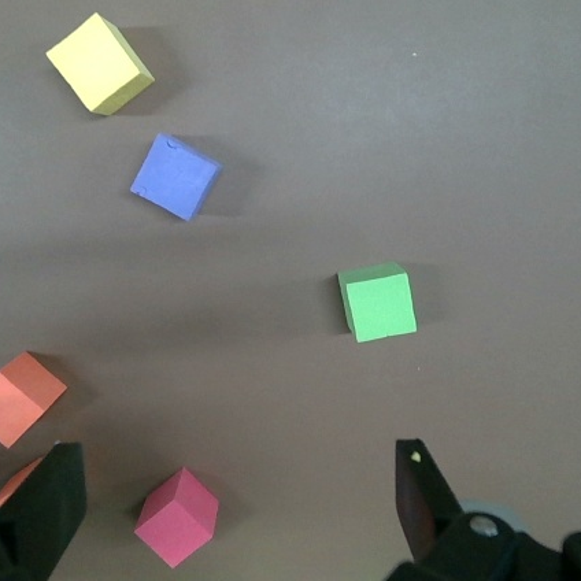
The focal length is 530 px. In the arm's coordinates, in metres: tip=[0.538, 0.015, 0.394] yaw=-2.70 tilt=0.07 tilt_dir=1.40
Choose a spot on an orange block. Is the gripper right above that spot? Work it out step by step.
Orange block: at (21, 392)
Going straight down, the gripper lands at: (277, 245)
Error right in the picture ≈ -0.254 m
Error up in the picture ≈ -0.135 m
Picture right, in the arm's axes = (cos(yaw), sin(yaw)) = (cos(-2.70), sin(-2.70)) = (-0.904, -0.427)
Picture up, in the arm's axes = (-sin(yaw), cos(yaw)) = (0.427, -0.904)
Move = error right × picture right + error up × picture up = -0.254 × (-0.904, -0.427) + (-0.135) × (0.427, -0.904) = (0.172, 0.230) m
Goal = tip + move = (0.538, 0.015) + (0.172, 0.230) = (0.710, 0.245) m
Length of the move = √(0.172² + 0.230²) = 0.287 m
Lined up (within 0.02 m)? 0.287 ≥ 0.02, so no
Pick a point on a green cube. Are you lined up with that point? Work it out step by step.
Green cube: at (377, 299)
Going straight down, the gripper lands at: (277, 245)
Error right in the picture ≈ 0.097 m
Error up in the picture ≈ -0.043 m
Picture right, in the arm's axes = (cos(yaw), sin(yaw)) = (cos(-2.70), sin(-2.70)) = (-0.904, -0.427)
Picture up, in the arm's axes = (-sin(yaw), cos(yaw)) = (0.427, -0.904)
Move = error right × picture right + error up × picture up = 0.097 × (-0.904, -0.427) + (-0.043) × (0.427, -0.904) = (-0.106, -0.003) m
Goal = tip + move = (0.538, 0.015) + (-0.106, -0.003) = (0.432, 0.012) m
Length of the move = √((-0.106)² + (-0.003)²) = 0.106 m
Lined up (within 0.02 m)? 0.106 ≥ 0.02, so no
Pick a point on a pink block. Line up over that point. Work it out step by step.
Pink block: at (180, 513)
Going straight down, the gripper lands at: (277, 245)
Error right in the picture ≈ -0.102 m
Error up in the picture ≈ -0.270 m
Picture right, in the arm's axes = (cos(yaw), sin(yaw)) = (cos(-2.70), sin(-2.70)) = (-0.904, -0.427)
Picture up, in the arm's axes = (-sin(yaw), cos(yaw)) = (0.427, -0.904)
Move = error right × picture right + error up × picture up = -0.102 × (-0.904, -0.427) + (-0.270) × (0.427, -0.904) = (-0.023, 0.288) m
Goal = tip + move = (0.538, 0.015) + (-0.023, 0.288) = (0.515, 0.303) m
Length of the move = √((-0.023)² + 0.288²) = 0.289 m
Lined up before moving (within 0.02 m)? 0.289 ≥ 0.02, so no
